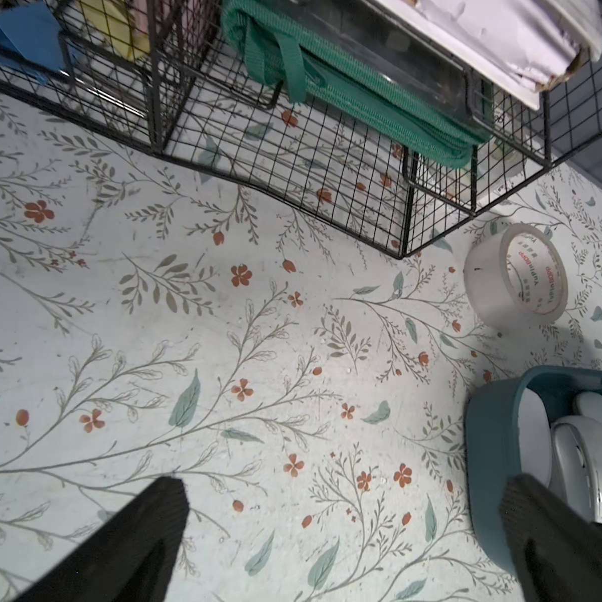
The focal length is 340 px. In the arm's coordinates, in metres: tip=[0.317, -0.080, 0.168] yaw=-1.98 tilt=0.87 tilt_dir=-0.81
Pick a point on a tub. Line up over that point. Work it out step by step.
Tub: at (483, 468)
Where the gripper would land: (245, 448)
Gap right in the image ≈ 0.183 m
Gap up in the image ≈ -0.019 m
Image right, in the arm's axes = (cos(yaw), sin(yaw)) = (cos(-1.98), sin(-1.98)) = (-0.398, -0.917)
Image up, in the arm's axes = (-sin(yaw), cos(yaw)) = (0.917, -0.398)
Move = gap right * image right + gap up * image up = 0.183 * (-0.398, -0.917) + (-0.019) * (0.917, -0.398) = (-0.090, -0.160) m
Goal = tip + move = (0.317, -0.080) + (-0.090, -0.160) = (0.227, -0.240) m
Length of the move = sqrt((-0.090)^2 + (-0.160)^2) = 0.184 m
Lined up before the move (within 0.02 m)? 0.184 >= 0.02, so no
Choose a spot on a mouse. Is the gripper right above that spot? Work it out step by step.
Mouse: at (588, 468)
Where the gripper would land: (245, 448)
Gap right in the image ≈ 0.309 m
Gap up in the image ≈ -0.025 m
Image right, in the arm's axes = (cos(yaw), sin(yaw)) = (cos(-1.98), sin(-1.98)) = (-0.398, -0.917)
Image up, in the arm's axes = (-sin(yaw), cos(yaw)) = (0.917, -0.398)
Move = gap right * image right + gap up * image up = 0.309 * (-0.398, -0.917) + (-0.025) * (0.917, -0.398) = (-0.146, -0.273) m
Goal = tip + move = (0.317, -0.080) + (-0.146, -0.273) = (0.171, -0.353) m
Length of the move = sqrt((-0.146)^2 + (-0.273)^2) = 0.310 m
Lined up (within 0.02 m)? 0.310 >= 0.02, so no
